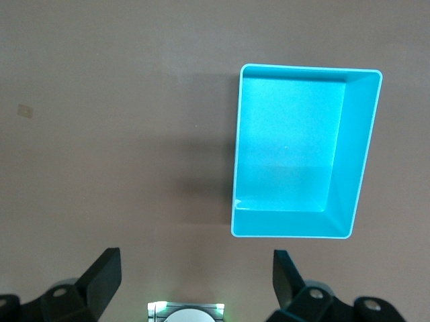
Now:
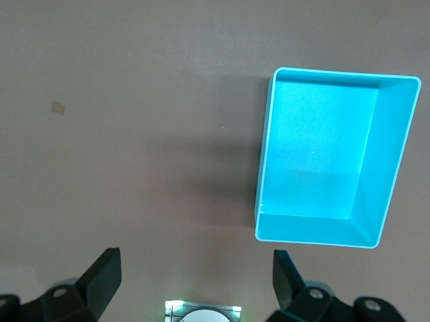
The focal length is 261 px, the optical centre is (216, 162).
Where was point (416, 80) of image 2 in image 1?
[377, 74]
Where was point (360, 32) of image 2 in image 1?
[325, 28]
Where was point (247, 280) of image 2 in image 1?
[228, 276]
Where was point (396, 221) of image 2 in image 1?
[369, 211]
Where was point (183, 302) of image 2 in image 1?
[166, 303]
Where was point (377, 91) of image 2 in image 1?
[344, 85]
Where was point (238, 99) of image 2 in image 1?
[210, 97]
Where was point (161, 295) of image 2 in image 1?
[143, 297]
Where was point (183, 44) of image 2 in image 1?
[151, 43]
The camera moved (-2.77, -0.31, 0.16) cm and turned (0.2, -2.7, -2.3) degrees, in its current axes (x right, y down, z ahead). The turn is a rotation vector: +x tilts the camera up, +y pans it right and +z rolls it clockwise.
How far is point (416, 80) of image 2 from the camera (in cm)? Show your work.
Match in image 1: (377, 74)
Lens distortion: small
Corrected for the turn = (377, 74) rotated by (-0.2, 2.7, 2.3) degrees = (398, 79)
Shift in x = 398 − 416 = -18 px
Pixels from centre = 398 − 216 = 182 px
Depth = (focal length × move right − pixels from centre × move ahead) ÷ shift = (261 × (-2.77) − 182 × 0.16) ÷ (-18) = (-722.97 − 29.12) ÷ (-18) = -752.09 ÷ (-18) = 41.8 cm
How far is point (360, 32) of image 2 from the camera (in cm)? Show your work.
Match in image 1: (325, 28)
Lens distortion: small
Corrected for the turn = (325, 28) rotated by (-0.2, 2.7, 2.3) degrees = (345, 31)
Shift in x = 345 − 360 = -15 px
Pixels from centre = 345 − 216 = 129 px
Depth = (focal length × move right − pixels from centre × move ahead) ÷ shift = (261 × (-2.77) − 129 × 0.16) ÷ (-15) = (-722.97 − 20.64) ÷ (-15) = -743.61 ÷ (-15) = 49.6 cm
